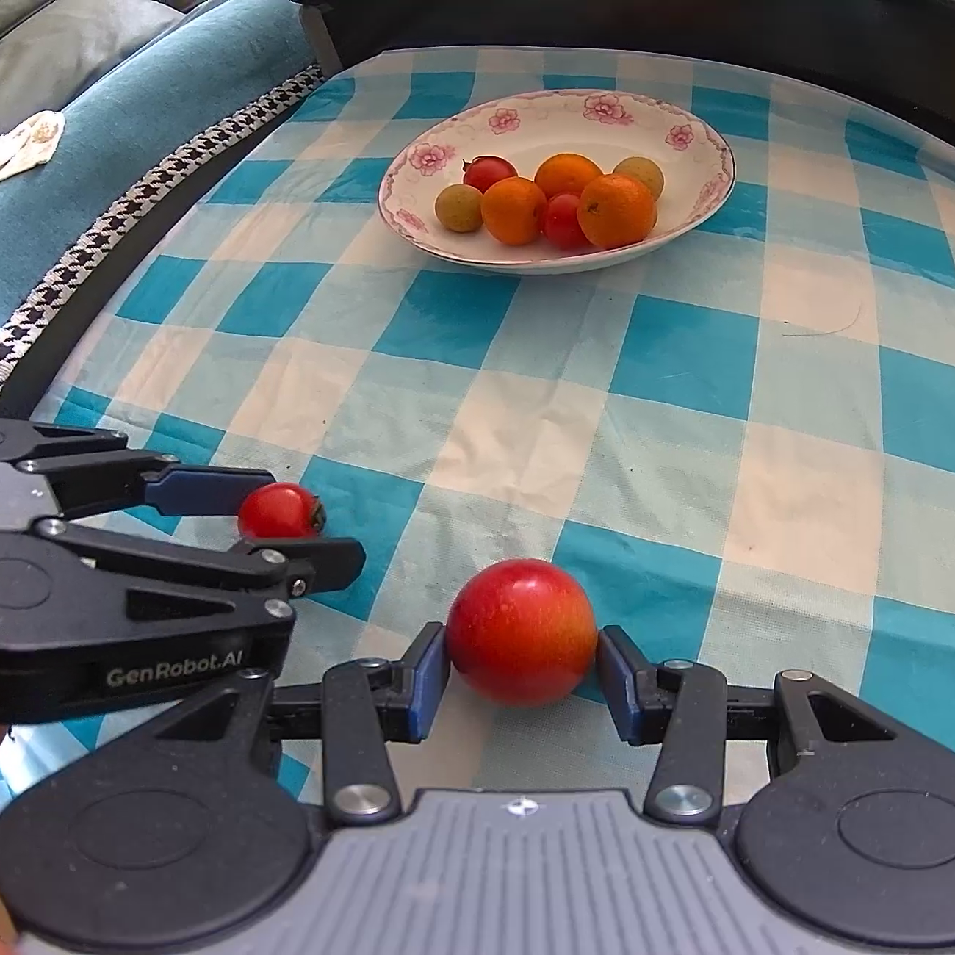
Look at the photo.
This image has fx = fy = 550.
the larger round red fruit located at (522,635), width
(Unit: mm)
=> about 36 mm
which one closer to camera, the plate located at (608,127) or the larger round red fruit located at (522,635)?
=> the larger round red fruit
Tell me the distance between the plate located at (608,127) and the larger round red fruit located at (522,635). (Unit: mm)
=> about 302 mm
